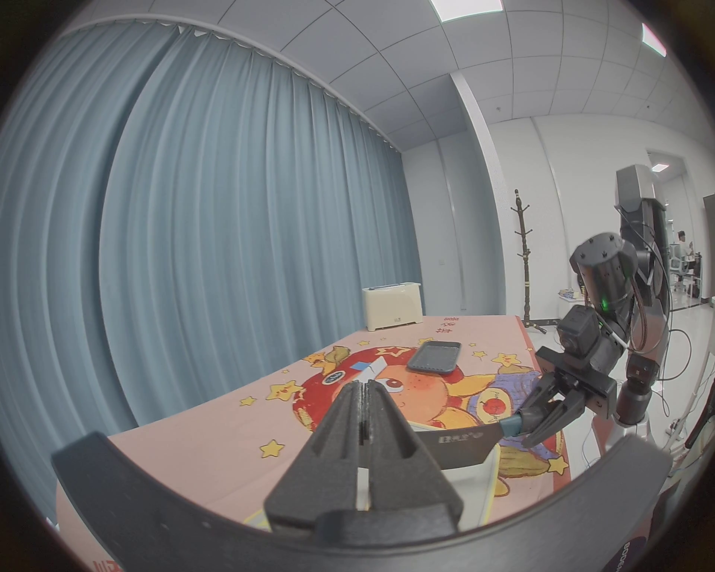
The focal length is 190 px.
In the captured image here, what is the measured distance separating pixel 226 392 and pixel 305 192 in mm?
1264

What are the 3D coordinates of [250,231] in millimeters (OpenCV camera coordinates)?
(-559, -282, 924)

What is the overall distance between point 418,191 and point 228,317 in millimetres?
3010

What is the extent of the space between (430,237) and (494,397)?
2839mm

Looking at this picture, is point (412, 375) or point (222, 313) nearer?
point (412, 375)

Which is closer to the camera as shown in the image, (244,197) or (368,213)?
(244,197)

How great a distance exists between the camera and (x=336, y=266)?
142.1 cm

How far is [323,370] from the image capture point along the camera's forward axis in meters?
0.466

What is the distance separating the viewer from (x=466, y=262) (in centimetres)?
252.6

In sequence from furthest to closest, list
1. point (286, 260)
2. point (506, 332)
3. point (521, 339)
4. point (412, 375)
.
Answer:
1. point (286, 260)
2. point (506, 332)
3. point (521, 339)
4. point (412, 375)

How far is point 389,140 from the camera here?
2.470 m

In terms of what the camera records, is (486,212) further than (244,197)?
Yes

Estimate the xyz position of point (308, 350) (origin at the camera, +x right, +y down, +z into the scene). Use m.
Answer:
(-0.308, 0.414, 1.172)

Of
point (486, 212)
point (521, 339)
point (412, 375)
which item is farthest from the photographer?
point (486, 212)

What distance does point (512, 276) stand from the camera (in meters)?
1.338

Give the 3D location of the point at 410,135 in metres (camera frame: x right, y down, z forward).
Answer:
(0.794, -2.221, 2.370)

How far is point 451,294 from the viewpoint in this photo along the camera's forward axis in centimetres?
272.4

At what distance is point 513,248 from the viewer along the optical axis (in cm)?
131.0

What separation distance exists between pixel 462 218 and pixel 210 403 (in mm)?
3074

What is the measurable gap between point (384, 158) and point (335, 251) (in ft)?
5.743

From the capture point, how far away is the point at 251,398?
0.346 metres

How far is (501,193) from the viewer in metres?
1.276

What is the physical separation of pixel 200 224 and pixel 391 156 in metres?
2.682
